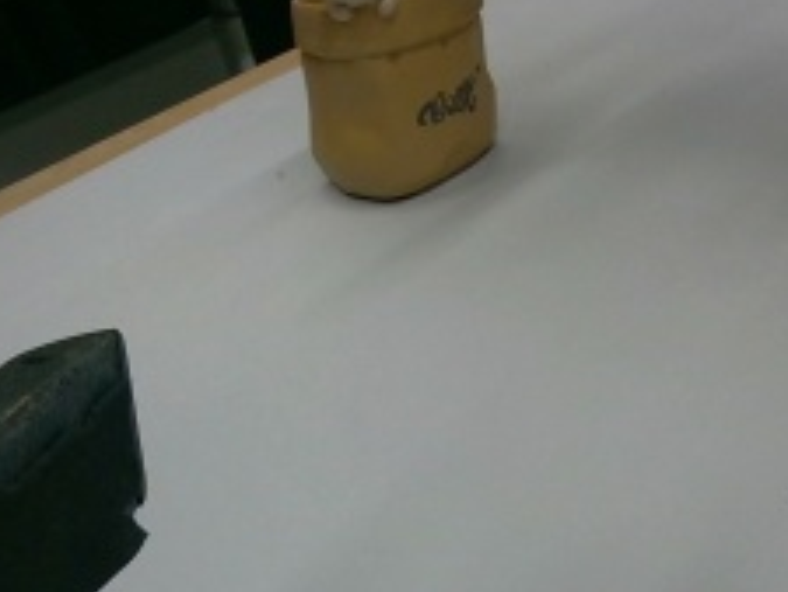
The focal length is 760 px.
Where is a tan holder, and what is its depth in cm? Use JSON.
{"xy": [401, 85], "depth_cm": 29.6}
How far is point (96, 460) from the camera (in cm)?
8.7
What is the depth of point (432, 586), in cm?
17.7
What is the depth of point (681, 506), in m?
0.182
